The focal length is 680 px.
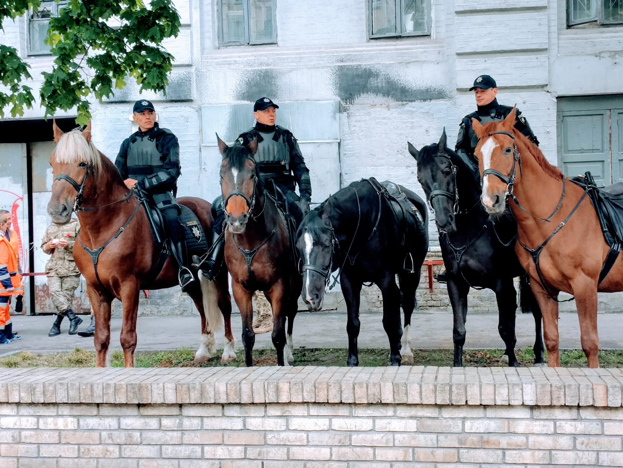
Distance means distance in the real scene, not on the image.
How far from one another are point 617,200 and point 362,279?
2.44 m

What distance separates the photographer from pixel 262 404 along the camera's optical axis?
3.63 metres

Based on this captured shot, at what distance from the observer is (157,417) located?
376 cm

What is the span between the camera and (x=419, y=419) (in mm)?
3474

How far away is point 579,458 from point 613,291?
9.67 feet

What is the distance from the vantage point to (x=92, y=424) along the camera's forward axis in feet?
12.6

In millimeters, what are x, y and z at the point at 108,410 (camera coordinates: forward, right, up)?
(3814, -1107, -963)

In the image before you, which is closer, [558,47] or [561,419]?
[561,419]

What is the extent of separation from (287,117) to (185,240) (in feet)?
15.3

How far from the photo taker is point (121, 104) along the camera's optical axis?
11995 mm

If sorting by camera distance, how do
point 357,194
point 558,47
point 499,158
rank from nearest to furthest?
point 499,158, point 357,194, point 558,47

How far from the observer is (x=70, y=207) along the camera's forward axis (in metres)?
6.09

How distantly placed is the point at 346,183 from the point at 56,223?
20.5 feet

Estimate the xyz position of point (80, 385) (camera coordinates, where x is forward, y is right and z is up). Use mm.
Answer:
(3804, -1254, -823)

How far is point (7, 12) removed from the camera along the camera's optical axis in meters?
6.67

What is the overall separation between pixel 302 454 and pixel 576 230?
3121 millimetres

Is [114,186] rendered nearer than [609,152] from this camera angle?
Yes

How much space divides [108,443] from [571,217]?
12.7 ft

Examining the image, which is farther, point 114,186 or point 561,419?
point 114,186

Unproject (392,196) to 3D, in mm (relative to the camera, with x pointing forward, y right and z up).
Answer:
(6999, 829, 386)

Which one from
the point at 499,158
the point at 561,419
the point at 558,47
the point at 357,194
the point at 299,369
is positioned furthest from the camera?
the point at 558,47

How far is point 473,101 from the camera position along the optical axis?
1108cm

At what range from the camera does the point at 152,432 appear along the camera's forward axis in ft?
12.3
